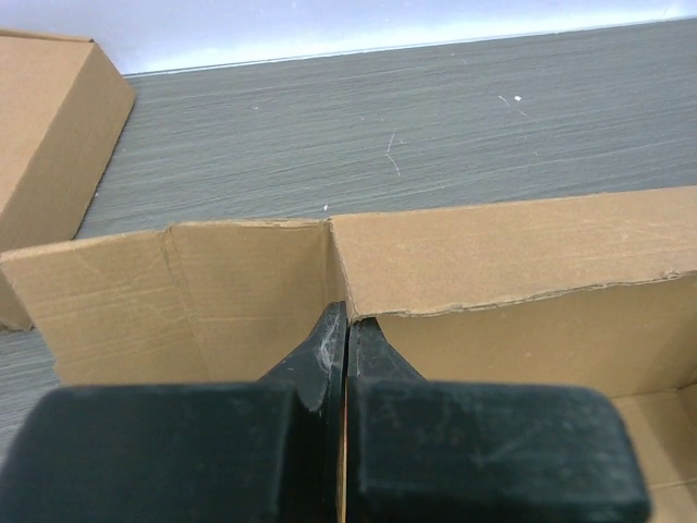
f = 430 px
> Pixel (597, 276) is how far from the camera?
around 5.2 in
> Which is nearer in depth, pixel (562, 131) or pixel (202, 233)?
pixel (202, 233)
> Can you tell if pixel (236, 111) is more than 10 in away from the camera?
yep
> Give the depth of pixel (607, 47) relative to the camera.
around 20.7 in
> Estimate the real-world distance between pixel (236, 111) and pixel (562, 131).
around 13.4 in
> Please estimate how far pixel (607, 47) lies from pixel (347, 228).
around 21.9 in
